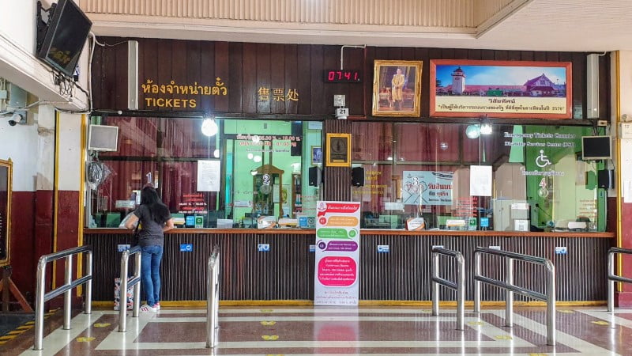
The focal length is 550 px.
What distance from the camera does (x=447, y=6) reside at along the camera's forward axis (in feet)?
23.2

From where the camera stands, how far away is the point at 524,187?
25.6ft

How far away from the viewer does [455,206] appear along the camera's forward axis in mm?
7801

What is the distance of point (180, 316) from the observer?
6621 millimetres

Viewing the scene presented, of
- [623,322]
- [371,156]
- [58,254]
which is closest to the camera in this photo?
[58,254]

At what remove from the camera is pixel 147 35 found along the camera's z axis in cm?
717

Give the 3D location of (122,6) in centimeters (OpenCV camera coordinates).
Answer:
(-240, -212, 675)

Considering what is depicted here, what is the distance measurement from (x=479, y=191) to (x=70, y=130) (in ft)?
18.4

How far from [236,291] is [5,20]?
4275 mm

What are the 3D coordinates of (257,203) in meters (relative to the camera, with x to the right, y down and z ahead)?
(-0.81, 0.36, 7.61)

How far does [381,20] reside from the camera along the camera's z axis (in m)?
7.06

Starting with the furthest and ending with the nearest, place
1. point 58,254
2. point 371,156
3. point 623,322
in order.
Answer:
point 371,156 > point 623,322 > point 58,254

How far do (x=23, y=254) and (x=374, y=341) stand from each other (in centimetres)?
473

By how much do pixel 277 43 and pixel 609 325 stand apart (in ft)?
17.7

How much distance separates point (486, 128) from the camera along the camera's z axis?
7.67 meters

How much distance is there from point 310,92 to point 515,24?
273 centimetres

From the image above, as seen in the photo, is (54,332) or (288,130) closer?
(54,332)

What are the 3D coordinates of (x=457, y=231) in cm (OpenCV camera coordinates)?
(197, 74, 759)

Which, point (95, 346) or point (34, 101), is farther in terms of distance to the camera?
point (34, 101)

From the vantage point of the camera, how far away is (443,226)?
773 centimetres

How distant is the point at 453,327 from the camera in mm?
6121

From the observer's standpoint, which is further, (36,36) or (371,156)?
(371,156)

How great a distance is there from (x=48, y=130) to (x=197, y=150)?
1882mm
